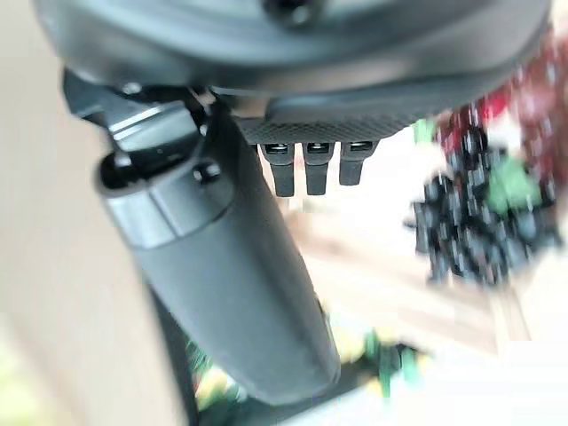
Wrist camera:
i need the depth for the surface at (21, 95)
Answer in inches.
3.6 inches
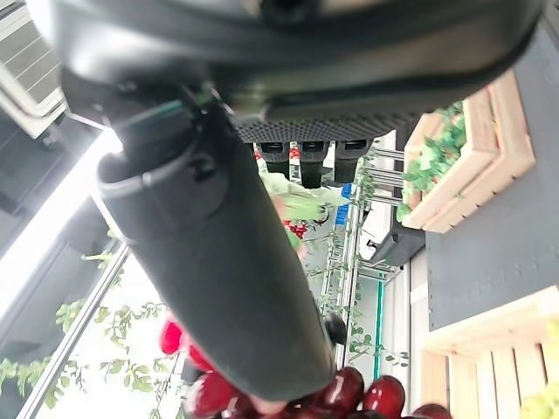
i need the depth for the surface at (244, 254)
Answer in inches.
2.4 inches
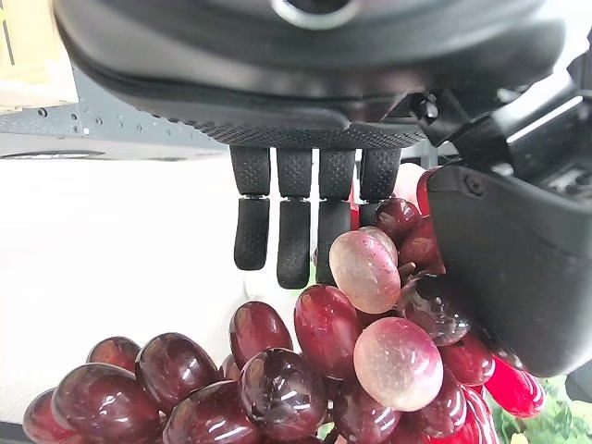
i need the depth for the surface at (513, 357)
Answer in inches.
2.9 inches
